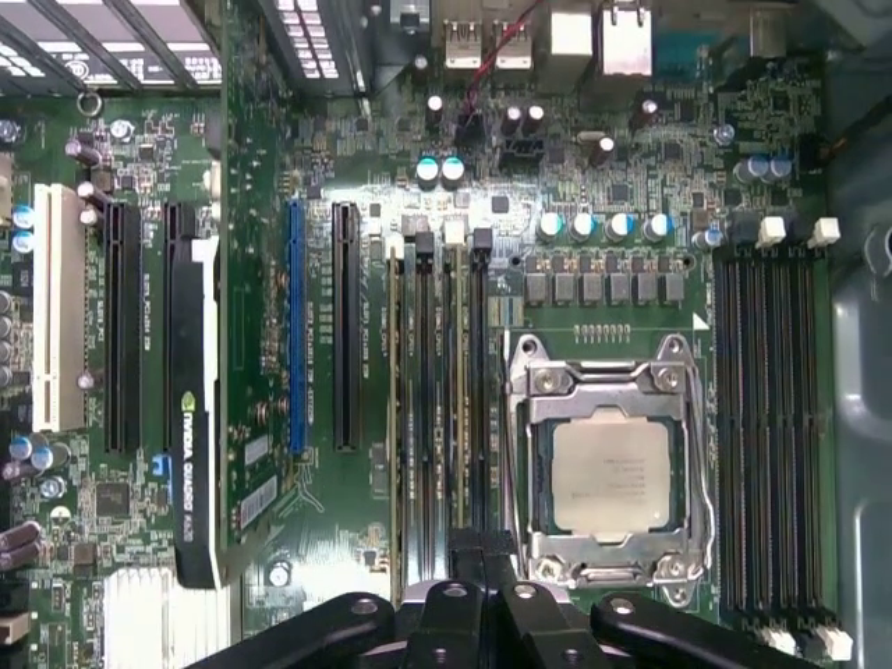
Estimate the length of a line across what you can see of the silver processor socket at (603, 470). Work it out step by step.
True size ≈ 6.7 cm
Edges: (527, 478), (704, 460)
Size in the image = √((704 - 527)² + (478 - 460)²) = 178 px
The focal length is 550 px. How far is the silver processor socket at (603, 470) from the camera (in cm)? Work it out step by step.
Distance = focal length · true size / size in the image = 550 · 6.7 / 178 = 20.7 cm
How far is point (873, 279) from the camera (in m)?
0.199
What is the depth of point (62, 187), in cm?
18.9
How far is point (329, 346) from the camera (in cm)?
20.6
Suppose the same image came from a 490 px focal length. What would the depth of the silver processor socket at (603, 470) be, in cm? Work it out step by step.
Distance = focal length · true size / size in the image = 490 · 6.7 / 178 = 18.4 cm
